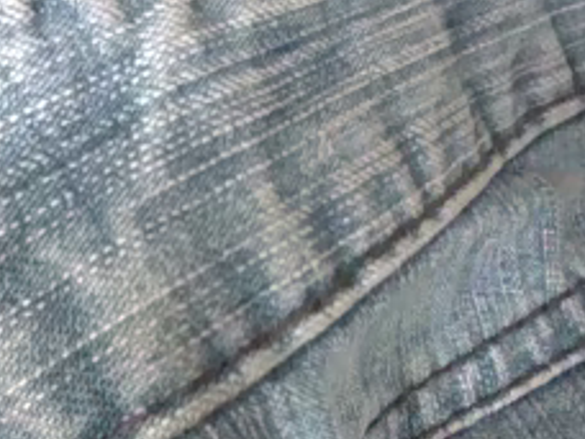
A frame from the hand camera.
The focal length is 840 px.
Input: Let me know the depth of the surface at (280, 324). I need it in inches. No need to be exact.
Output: 3in
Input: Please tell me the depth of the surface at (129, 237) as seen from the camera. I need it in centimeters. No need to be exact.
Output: 8cm
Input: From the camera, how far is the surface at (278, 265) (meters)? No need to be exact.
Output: 0.09m
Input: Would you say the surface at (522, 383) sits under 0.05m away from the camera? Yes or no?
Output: No
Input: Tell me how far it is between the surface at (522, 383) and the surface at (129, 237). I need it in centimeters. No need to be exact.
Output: 6cm
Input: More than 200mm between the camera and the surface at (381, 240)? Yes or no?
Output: No
